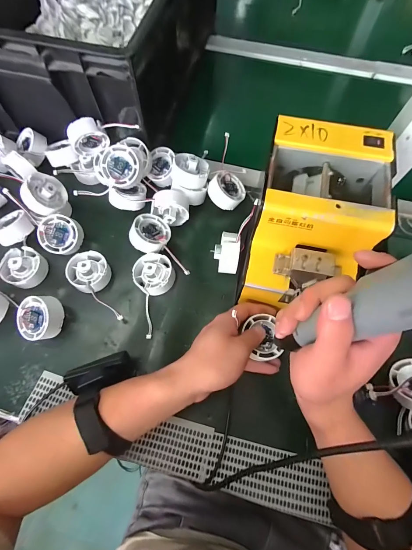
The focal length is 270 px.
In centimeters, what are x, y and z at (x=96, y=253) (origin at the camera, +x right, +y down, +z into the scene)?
(-15.6, -2.8, 38.6)

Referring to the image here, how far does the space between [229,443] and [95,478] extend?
889mm

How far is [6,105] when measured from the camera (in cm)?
43.2

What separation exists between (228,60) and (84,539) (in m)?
1.659

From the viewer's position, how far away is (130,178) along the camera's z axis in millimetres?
388

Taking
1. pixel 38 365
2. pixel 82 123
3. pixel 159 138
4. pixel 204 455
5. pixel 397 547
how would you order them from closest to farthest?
pixel 397 547
pixel 204 455
pixel 38 365
pixel 82 123
pixel 159 138

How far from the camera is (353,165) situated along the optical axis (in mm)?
302

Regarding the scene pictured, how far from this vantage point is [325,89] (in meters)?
0.978

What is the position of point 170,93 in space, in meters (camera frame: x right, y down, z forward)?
(-0.062, -0.310, 0.483)

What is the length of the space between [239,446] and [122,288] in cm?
24.9

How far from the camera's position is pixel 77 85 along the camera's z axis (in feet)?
1.283

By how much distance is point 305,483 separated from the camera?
0.263 meters

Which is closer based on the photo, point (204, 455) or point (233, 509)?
point (204, 455)

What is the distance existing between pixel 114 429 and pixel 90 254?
0.231m

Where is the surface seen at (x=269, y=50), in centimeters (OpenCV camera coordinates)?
(13.6, -48.3, 61.2)

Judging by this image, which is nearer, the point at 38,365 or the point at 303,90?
the point at 38,365

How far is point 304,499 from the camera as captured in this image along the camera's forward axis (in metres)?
0.262

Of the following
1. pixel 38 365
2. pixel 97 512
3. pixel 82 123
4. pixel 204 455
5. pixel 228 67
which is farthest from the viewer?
pixel 228 67

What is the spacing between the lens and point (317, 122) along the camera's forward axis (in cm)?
30.1

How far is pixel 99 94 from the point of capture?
0.378 meters

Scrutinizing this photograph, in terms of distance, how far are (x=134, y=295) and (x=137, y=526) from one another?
37.5 centimetres

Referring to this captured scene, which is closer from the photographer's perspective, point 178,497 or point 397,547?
point 397,547

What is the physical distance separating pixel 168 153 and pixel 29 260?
25.6cm
